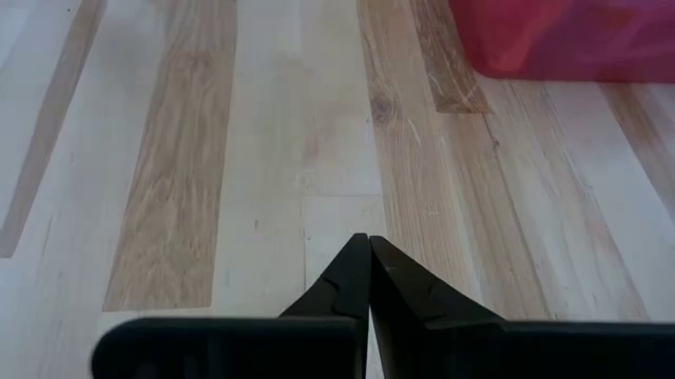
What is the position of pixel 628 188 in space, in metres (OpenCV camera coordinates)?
(0.181, -0.002, 0.212)

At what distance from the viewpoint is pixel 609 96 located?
249 mm

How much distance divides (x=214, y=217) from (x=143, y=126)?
73 mm

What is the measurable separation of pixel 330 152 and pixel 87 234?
13.0 centimetres

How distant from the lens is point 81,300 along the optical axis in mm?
152

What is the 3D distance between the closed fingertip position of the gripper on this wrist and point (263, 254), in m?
0.078

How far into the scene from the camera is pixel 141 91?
0.208 metres

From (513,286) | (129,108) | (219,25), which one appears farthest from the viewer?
(219,25)

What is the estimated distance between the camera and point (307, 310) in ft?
0.200

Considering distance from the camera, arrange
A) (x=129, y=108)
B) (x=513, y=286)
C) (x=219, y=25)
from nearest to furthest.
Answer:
1. (x=513, y=286)
2. (x=129, y=108)
3. (x=219, y=25)

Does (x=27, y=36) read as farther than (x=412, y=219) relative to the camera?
Yes

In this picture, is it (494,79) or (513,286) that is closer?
(513,286)

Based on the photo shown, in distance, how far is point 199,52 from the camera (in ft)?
0.746

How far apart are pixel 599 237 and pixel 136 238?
249mm

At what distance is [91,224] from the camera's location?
0.167m

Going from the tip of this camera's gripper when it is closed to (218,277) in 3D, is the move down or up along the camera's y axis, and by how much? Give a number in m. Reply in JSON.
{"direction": "down", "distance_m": 0.022}

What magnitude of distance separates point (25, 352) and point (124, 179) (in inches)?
3.31

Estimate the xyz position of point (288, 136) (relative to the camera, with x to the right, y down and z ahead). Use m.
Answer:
(-0.029, -0.033, 0.204)

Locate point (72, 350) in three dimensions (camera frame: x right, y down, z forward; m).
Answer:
(-0.111, 0.066, 0.143)

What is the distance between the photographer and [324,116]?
213 mm

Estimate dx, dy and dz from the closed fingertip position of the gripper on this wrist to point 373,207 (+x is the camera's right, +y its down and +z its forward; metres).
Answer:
(0.009, -0.010, 0.079)

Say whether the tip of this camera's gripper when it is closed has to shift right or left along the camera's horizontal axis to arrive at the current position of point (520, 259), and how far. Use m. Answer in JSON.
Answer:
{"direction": "right", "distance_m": 0.087}

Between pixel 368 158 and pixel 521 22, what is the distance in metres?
0.123

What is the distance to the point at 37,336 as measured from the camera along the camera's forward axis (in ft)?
0.472

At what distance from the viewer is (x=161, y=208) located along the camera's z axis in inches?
6.89

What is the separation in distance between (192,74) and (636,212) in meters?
0.286

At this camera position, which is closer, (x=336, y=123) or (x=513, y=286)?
(x=513, y=286)
